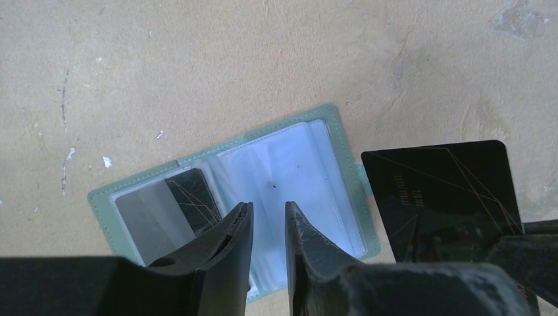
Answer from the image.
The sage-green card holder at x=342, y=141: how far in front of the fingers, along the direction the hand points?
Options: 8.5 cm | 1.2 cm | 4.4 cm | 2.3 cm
4.4 cm
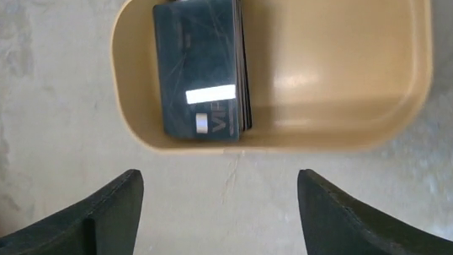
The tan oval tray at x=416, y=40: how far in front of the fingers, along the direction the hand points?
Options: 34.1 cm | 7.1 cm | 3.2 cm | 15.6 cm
7.1 cm
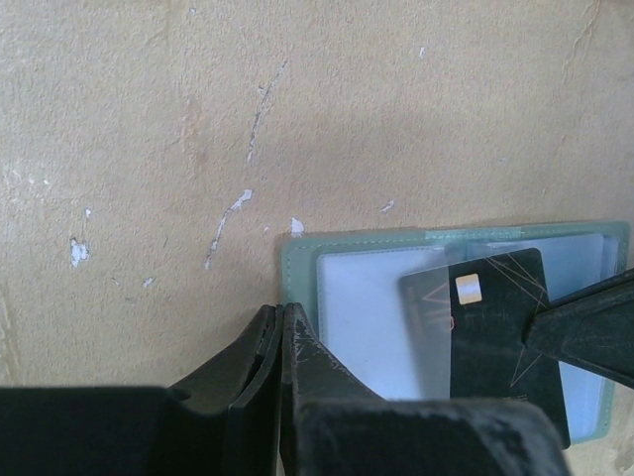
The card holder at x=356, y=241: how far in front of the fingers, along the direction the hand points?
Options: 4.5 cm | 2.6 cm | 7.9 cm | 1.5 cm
2.6 cm
